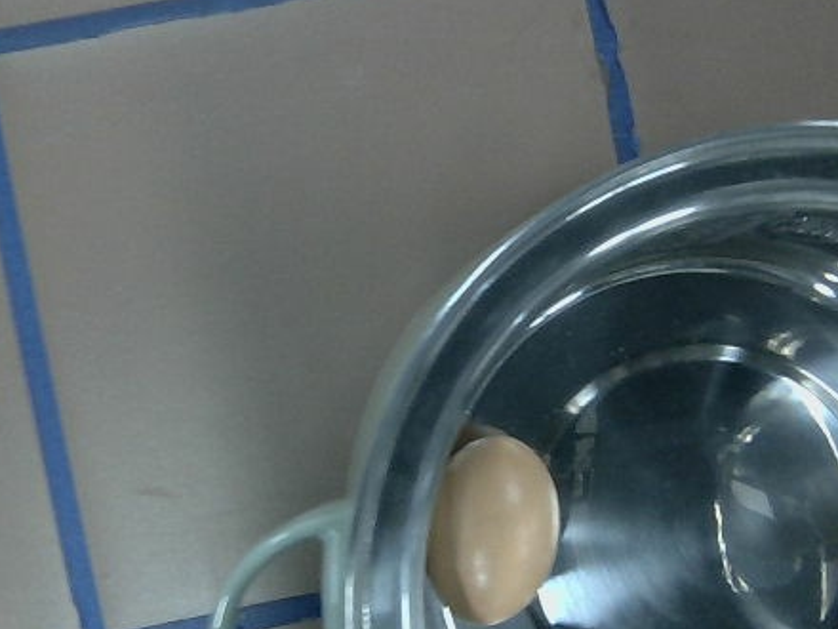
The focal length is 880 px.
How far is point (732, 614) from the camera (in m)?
0.314
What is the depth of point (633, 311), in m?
0.304
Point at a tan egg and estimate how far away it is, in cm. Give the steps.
Location: (492, 547)
Edge pixels: (477, 622), (513, 439)
Span in pixels = √((513 - 477)² + (622 - 439)²) = 187 px
Physical span ≈ 5.8 cm
Distance from the camera = focal length × physical span / span in pixels = 880 × 5.8 / 187 = 27.3 cm
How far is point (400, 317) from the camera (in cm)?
34.7
